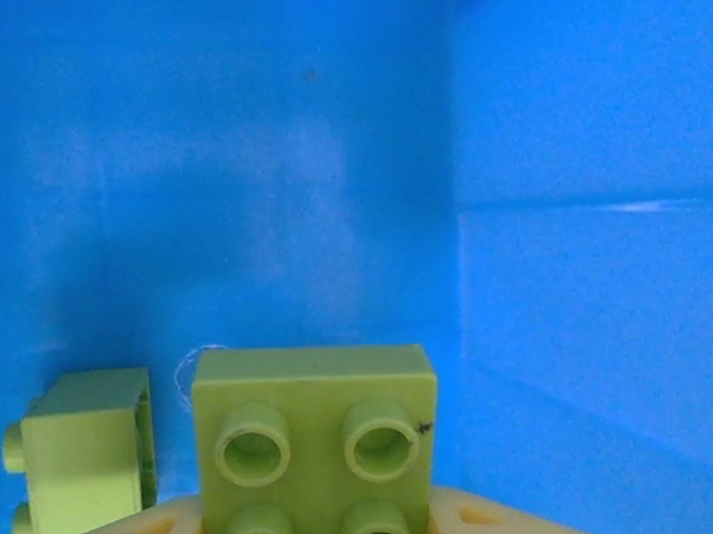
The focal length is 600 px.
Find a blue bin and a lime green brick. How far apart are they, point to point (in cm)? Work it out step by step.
Blue bin: pixel (500, 149), depth ≈ 12.1 cm
Lime green brick: pixel (315, 435), depth ≈ 7.7 cm
Gap in the image plane ≈ 6.1 cm
Depth gap = 12.1 − 7.7 = 4.4 cm
Total distance = √(gap in the image plane² + depth gap²) = √(6.1² + 4.4²) = 7.5 cm
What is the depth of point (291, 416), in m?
0.076
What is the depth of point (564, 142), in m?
0.102
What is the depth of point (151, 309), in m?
0.133
